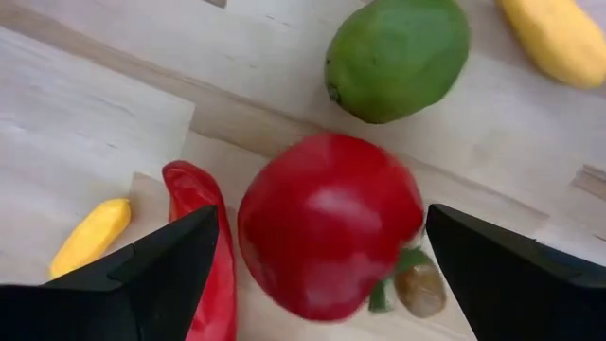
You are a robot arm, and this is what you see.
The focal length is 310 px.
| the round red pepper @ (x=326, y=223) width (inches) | 2 |
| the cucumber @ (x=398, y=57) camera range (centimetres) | 10 |
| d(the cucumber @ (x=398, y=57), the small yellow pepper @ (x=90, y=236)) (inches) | 6 |
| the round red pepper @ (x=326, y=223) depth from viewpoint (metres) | 0.09 |
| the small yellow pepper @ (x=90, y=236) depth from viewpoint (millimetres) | 149 |
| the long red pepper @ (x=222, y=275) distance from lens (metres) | 0.14 |
